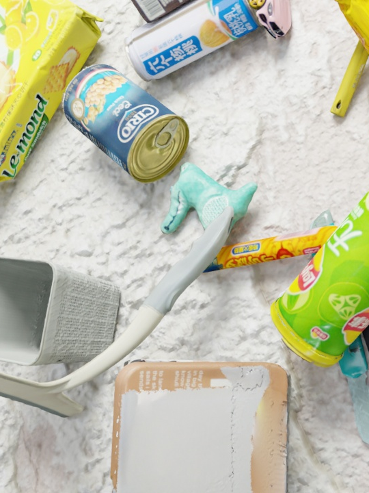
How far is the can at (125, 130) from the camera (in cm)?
62.6
